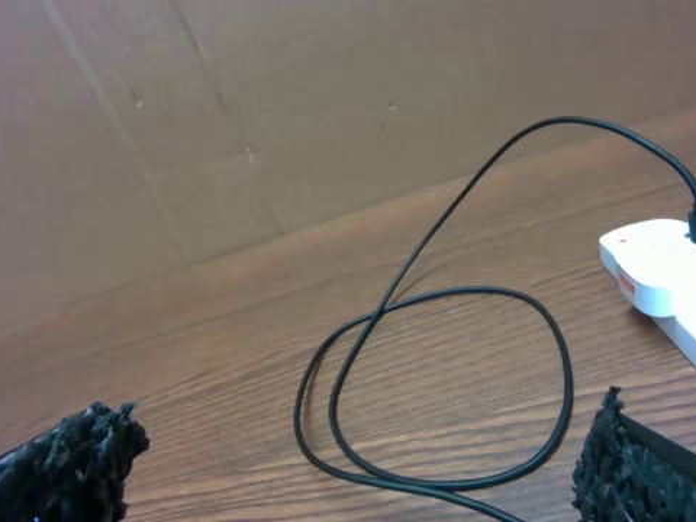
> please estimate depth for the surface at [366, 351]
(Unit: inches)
15 inches.
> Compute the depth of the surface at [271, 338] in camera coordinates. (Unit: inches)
18 inches.
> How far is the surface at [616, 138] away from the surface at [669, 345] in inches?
13 inches.
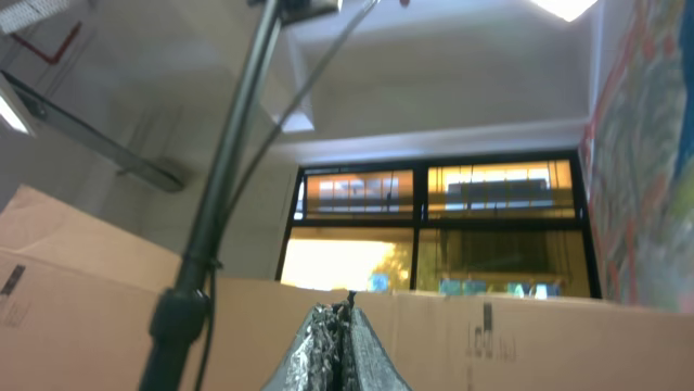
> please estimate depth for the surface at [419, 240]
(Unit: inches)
117 inches.
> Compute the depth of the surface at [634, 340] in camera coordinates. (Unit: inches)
29 inches.
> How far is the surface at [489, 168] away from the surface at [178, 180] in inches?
127 inches.
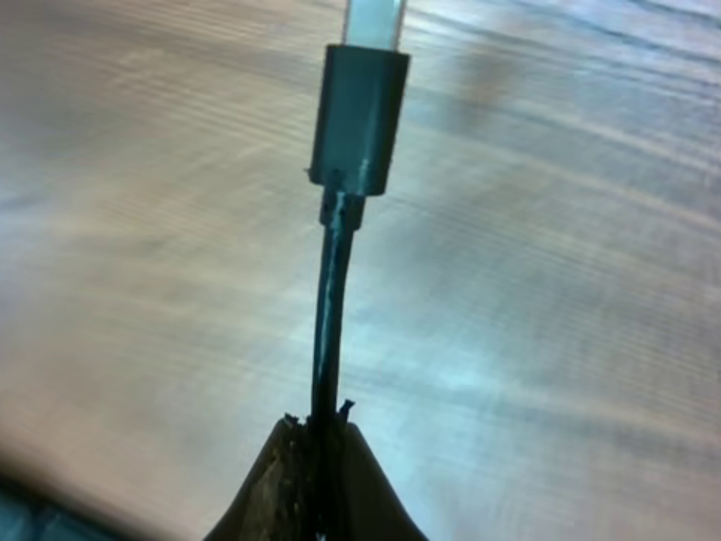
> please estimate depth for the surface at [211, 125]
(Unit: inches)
7 inches.
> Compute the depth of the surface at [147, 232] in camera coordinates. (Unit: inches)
9 inches.
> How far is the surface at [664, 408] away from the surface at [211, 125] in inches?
8 inches.
